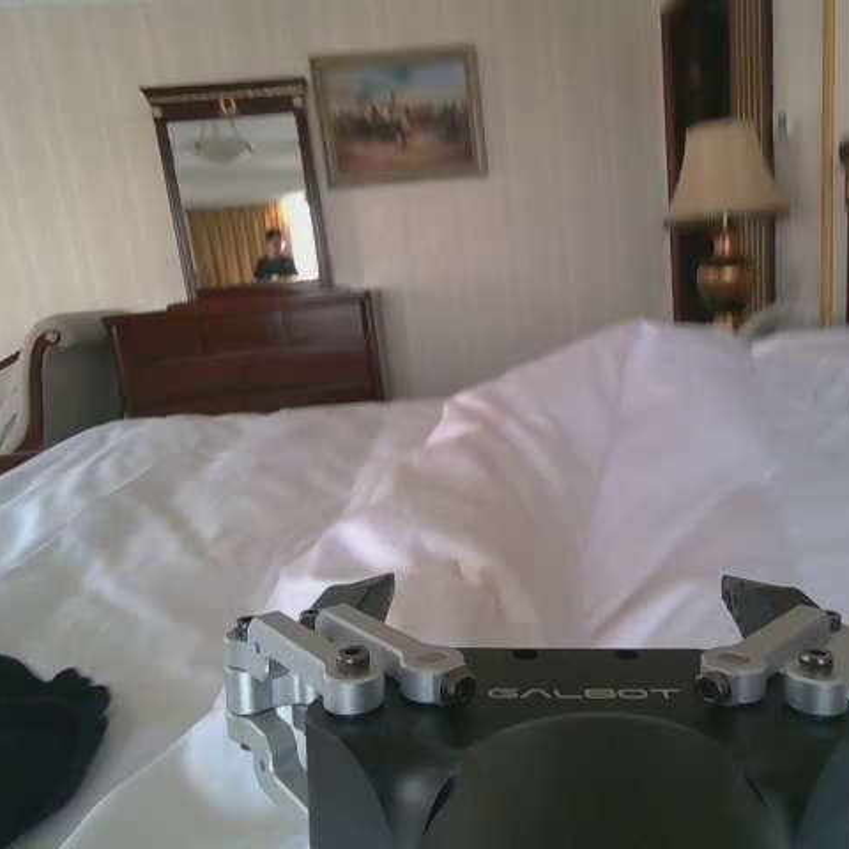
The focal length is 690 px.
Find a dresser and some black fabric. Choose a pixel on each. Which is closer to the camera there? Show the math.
Dresser: pixel (257, 352), depth ≈ 312.7 cm
Black fabric: pixel (36, 729), depth ≈ 49.4 cm
Depths: 49.4 < 312.7
Closer to the camera: black fabric
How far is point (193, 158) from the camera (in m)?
3.33
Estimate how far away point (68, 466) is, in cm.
133.0
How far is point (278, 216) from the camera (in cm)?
344.3
